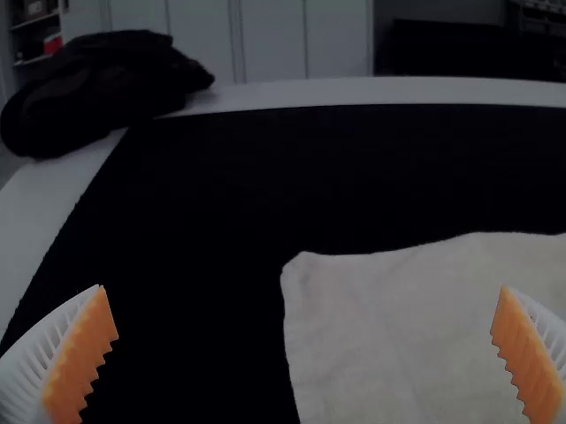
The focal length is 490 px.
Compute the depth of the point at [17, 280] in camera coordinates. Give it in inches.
14.9 in
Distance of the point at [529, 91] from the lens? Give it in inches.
29.8 in
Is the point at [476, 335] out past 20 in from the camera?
no
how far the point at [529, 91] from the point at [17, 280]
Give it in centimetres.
81.9 cm
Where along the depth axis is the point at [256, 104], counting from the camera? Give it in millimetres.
704 mm
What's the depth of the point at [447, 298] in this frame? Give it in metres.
0.349 m
